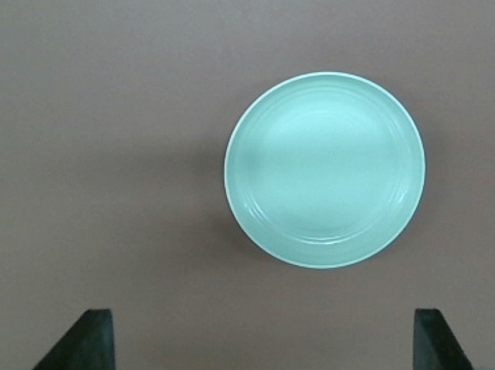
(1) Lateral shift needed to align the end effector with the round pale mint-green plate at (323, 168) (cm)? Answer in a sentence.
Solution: I'd say 4 centimetres to the right.
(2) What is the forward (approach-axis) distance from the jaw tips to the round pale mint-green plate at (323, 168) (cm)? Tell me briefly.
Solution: 35 centimetres more.
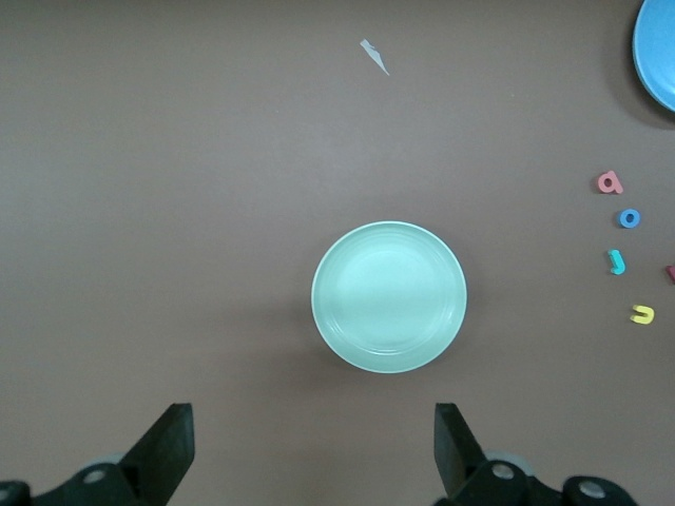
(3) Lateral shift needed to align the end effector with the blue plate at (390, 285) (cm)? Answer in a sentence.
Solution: I'd say 8 centimetres to the right.
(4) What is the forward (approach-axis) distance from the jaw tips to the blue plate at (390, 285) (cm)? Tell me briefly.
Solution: 38 centimetres more.
